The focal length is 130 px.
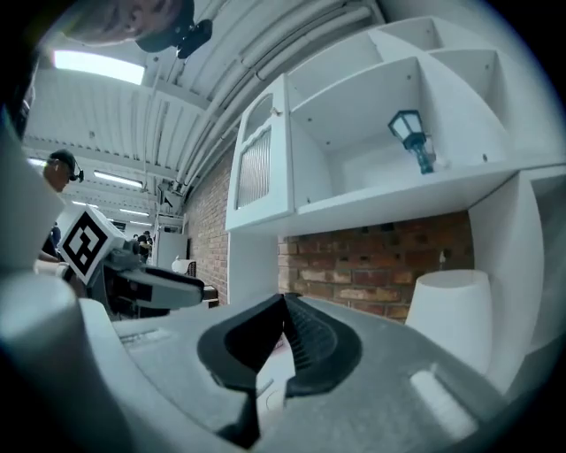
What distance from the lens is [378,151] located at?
374 millimetres

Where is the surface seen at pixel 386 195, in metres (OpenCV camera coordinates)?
(0.150, -0.043, 0.167)

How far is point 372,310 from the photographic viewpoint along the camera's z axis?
1.210 ft

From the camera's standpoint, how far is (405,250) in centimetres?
34.1

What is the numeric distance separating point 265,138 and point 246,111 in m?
0.378

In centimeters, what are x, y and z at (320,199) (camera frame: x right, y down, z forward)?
(10.5, -7.3, 37.4)

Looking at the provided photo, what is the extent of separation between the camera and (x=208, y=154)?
1.631 meters

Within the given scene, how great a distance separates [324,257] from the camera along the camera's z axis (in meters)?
0.530

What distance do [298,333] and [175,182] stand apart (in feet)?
11.245

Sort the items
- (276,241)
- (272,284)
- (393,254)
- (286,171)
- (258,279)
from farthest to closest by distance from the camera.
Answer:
(276,241)
(272,284)
(258,279)
(393,254)
(286,171)

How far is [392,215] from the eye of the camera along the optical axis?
10.52 inches

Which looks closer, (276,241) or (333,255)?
(333,255)

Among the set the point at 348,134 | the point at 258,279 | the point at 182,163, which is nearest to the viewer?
the point at 348,134

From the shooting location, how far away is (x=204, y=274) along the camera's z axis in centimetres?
144.5

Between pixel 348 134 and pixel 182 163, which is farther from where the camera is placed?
pixel 182 163

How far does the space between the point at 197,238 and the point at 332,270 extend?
78.22 inches

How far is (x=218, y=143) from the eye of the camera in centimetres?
144.1

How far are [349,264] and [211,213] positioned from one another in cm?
156.1

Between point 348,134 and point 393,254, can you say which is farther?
point 348,134

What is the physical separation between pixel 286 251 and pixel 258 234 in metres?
0.206

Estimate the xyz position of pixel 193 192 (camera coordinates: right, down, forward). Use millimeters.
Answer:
(-2040, -732, 2630)

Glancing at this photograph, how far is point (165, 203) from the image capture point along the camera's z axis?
2.802 metres

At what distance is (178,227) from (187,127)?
2216 mm
